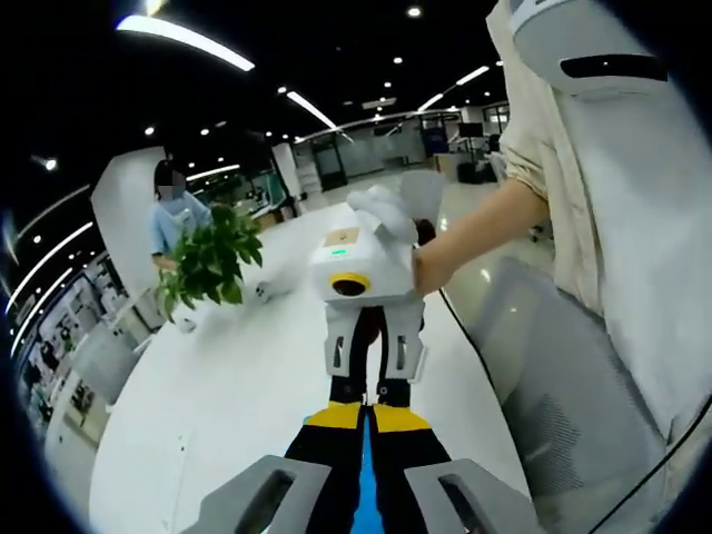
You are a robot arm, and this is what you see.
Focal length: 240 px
Prompt: depth from camera for the point at (354, 282)
Measure in cm. Answer in a sentence.
Response: By my estimate, the point at (354, 282) is 15.0 cm from the camera.

Prompt: What's the straight distance from the point at (441, 429) over to the point at (504, 319)? Measure in cm. Answer in a sentence.
Response: From the point at (441, 429) to the point at (504, 319) it is 20.1 cm.

Prompt: Say which is more distant from the camera: the point at (468, 117) or the point at (504, 319). Answer in a sentence.
Response: Of the pair the point at (468, 117) and the point at (504, 319), the one farther out is the point at (468, 117).

Prompt: Let me know whether the point at (457, 387) is farther from the camera than 20 cm. True or false?
Response: True

Prompt: Distance of the point at (384, 251) from the lens? Measure in cm. Answer in a sentence.
Response: The distance from the camera to the point at (384, 251) is 14.7 cm.

Prompt: How far from the camera would you say the point at (512, 431) is? Measure in cm. Answer in a sentence.
Response: The distance between the lens and the point at (512, 431) is 26.5 cm.

Prompt: Is the camera more than 13 cm away from the point at (441, 429)? True or false?
Response: True

Prompt: How far is the point at (457, 387) located from the point at (468, 117)? Measure in cm. Answer in a sentence.
Response: From the point at (457, 387) to the point at (468, 117) it is 709.3 cm.

